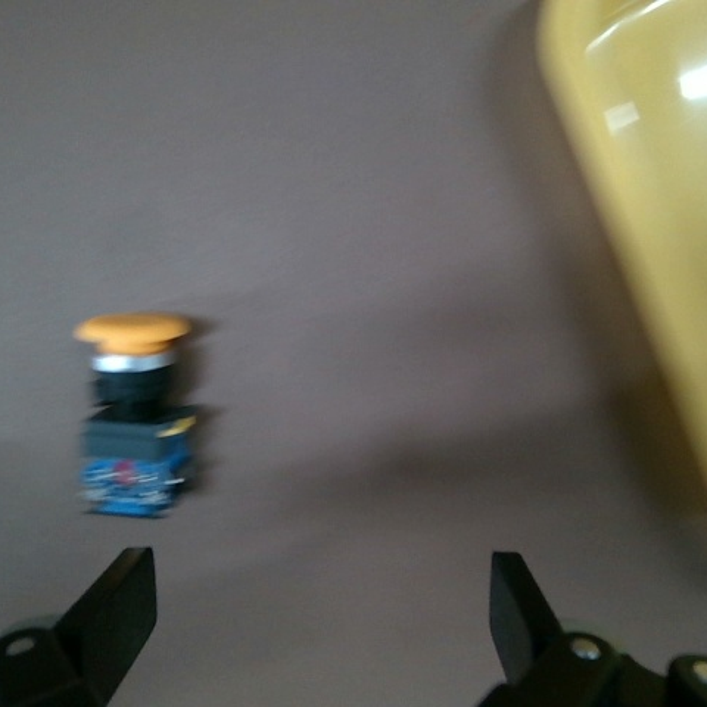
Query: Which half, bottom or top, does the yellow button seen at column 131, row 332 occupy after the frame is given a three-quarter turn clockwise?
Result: bottom
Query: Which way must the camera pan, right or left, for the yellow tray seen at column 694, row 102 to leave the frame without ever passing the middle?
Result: left
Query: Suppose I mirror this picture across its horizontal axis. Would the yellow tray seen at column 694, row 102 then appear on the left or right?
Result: right
